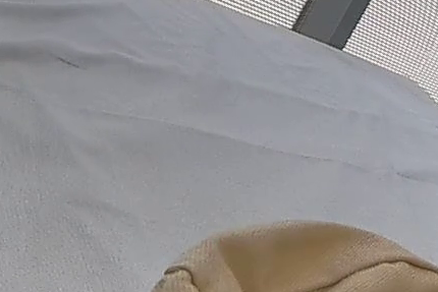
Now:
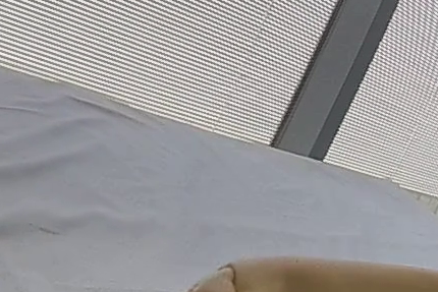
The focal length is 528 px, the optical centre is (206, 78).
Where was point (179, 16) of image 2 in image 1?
out of view
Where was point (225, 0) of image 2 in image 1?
out of view
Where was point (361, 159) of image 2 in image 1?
[375, 63]
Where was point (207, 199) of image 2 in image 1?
[224, 69]
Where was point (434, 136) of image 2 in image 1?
out of view
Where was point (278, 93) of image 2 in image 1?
out of view
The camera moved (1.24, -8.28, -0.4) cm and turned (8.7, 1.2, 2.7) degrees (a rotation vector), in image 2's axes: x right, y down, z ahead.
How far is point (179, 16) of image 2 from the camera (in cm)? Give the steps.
Match in image 1: out of view, so can't triangulate
Depth by eye ≈ 130.8 cm
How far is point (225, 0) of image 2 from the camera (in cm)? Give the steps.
Match in image 1: out of view, so can't triangulate
Depth by eye ≈ 136.1 cm
